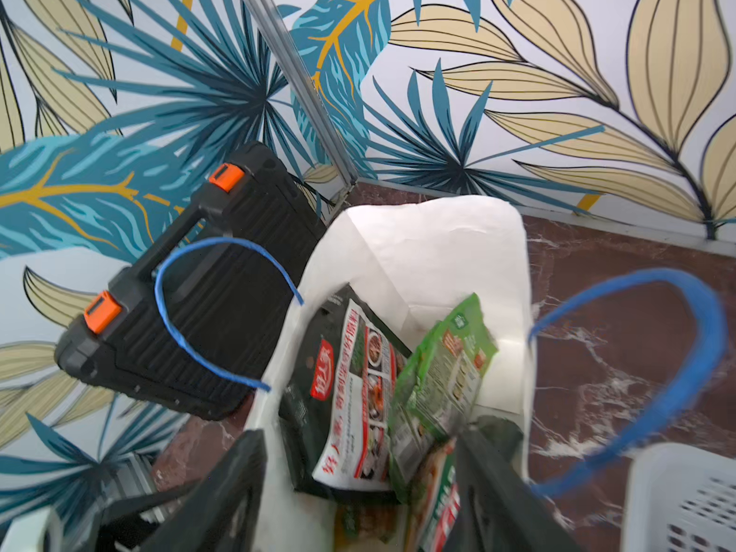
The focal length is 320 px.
Suppose the robot spins its wrist half a turn around the camera's viewing axis. Would the red logo at (323,377) then appear left or right of the blue handle at (555,488)?
A. left B. right
B. right
In the image, which direction should the packet at (352,355) be nudged to increase its distance from the blue handle at (555,488), left or right?
A. left B. right
A. left
Cropping away the lower part of the picture bit by bit, which of the packet at (352,355) or the blue handle at (555,488) is the last to remain?
A. the packet B. the blue handle
A. the packet
